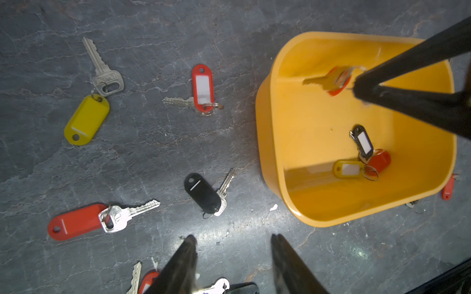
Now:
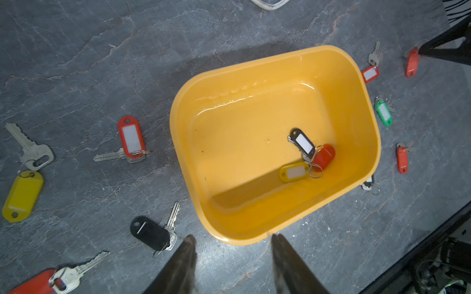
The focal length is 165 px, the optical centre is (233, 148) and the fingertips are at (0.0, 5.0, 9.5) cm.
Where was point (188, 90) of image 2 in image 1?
[293, 46]
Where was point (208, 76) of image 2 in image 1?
[313, 37]
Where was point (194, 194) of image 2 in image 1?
[270, 160]
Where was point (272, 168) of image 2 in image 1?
[328, 160]
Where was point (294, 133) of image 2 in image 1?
[356, 130]
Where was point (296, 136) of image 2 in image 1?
[358, 133]
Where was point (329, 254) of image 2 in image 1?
[361, 261]
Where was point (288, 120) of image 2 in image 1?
[354, 115]
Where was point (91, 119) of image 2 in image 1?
[167, 58]
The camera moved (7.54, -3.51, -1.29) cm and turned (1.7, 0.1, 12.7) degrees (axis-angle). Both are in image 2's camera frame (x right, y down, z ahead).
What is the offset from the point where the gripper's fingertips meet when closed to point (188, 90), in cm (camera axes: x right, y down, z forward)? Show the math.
Same point in image 1: (293, 46)
Lens distortion: small
With the camera's turn undone = (293, 46) rotated by (-1.7, -0.1, -12.7) degrees = (269, 42)
Shift in x = 269 - 188 = 81 px
Pixels from centre = 269 - 233 = 36 px
Depth = (focal length * move right - pixels from centre * move ahead) / shift = (165 * 7.54 - 36 * (-1.29)) / 81 = (1244.1 - (-46.44)) / 81 = 1290.54 / 81 = 15.9 cm
Right of the camera: about -4.4 cm
Down from the camera: about -5.3 cm
Offset = (right, down, depth) - fingertips = (-4.4, -5.3, 15.9) - (0.0, 5.0, 9.5) = (-4.4, -10.3, 6.4) cm
Between the fingers? no
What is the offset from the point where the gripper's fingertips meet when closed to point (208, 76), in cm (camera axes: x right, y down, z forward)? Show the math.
Same point in image 1: (313, 37)
Lens distortion: small
With the camera's turn undone = (313, 37) rotated by (-1.7, -0.1, -12.7) degrees = (286, 30)
Shift in x = 286 - 208 = 78 px
Pixels from centre = 286 - 233 = 53 px
Depth = (focal length * move right - pixels from centre * move ahead) / shift = (165 * 7.54 - 53 * (-1.29)) / 78 = (1244.1 - (-68.37)) / 78 = 1312.47 / 78 = 16.8 cm
Right of the camera: about -2.6 cm
Down from the camera: about -6.9 cm
Offset = (right, down, depth) - fingertips = (-2.6, -6.9, 16.8) - (0.0, 5.0, 9.5) = (-2.6, -11.9, 7.3) cm
Between the fingers? no
